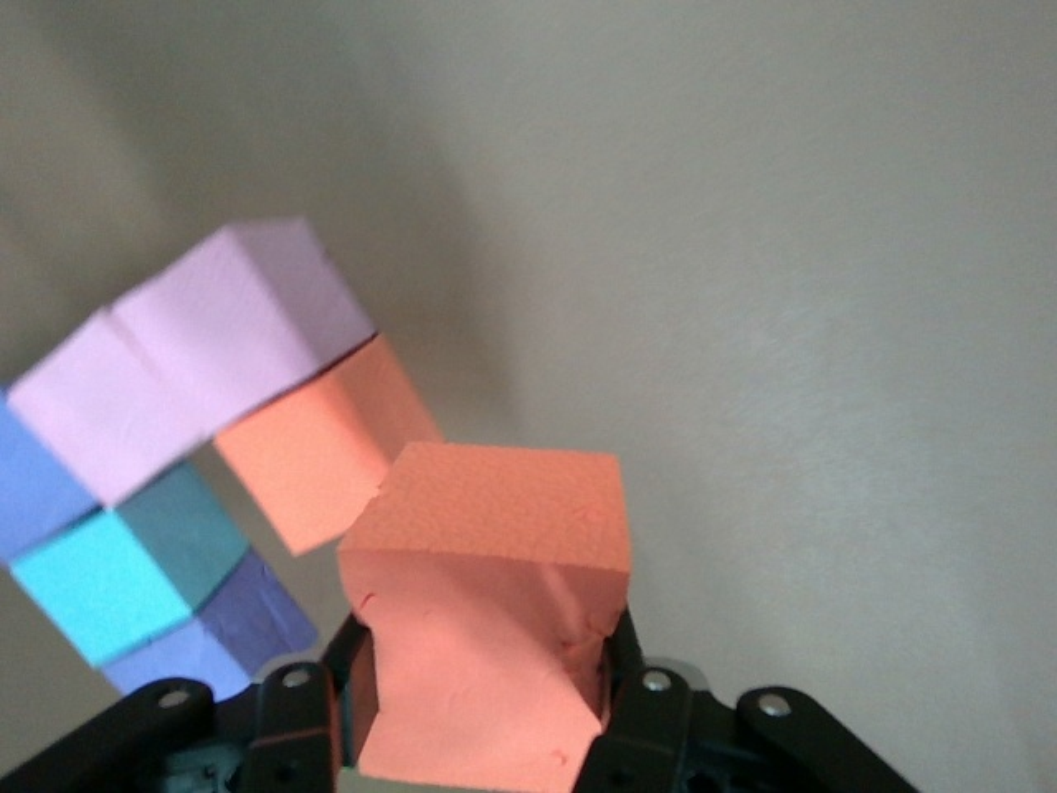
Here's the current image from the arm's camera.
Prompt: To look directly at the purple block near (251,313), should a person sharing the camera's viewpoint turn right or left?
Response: left

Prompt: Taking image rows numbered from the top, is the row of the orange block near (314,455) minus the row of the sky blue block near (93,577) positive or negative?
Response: negative

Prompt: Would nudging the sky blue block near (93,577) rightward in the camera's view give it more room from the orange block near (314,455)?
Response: no

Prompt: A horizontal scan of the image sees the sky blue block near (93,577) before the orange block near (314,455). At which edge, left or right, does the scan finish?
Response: right

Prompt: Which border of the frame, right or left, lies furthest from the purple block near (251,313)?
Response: right

